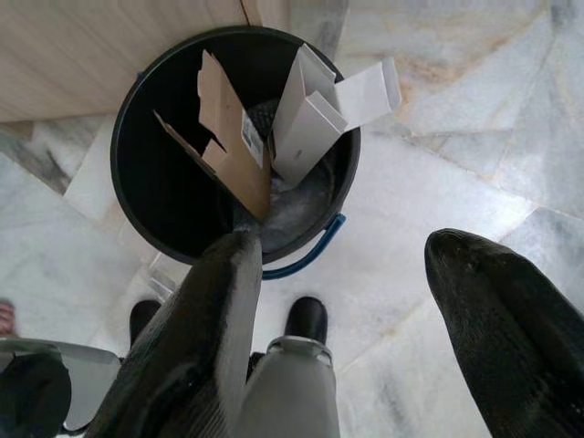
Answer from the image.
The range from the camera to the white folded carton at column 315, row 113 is 41 centimeters.
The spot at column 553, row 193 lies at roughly 63 centimeters from the camera.
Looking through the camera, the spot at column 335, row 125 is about 40 centimeters away.
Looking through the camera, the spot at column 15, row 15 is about 40 centimeters away.
